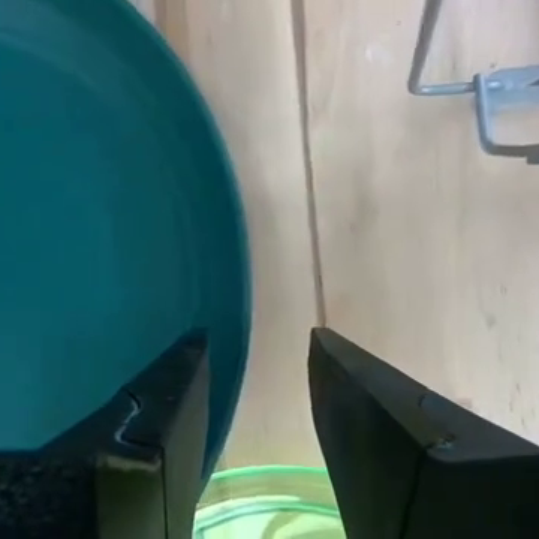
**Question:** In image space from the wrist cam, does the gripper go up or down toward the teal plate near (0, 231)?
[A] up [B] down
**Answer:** A

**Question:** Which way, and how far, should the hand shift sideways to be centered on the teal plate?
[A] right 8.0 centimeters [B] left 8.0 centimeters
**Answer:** B

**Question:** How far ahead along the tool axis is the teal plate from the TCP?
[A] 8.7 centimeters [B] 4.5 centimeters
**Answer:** B

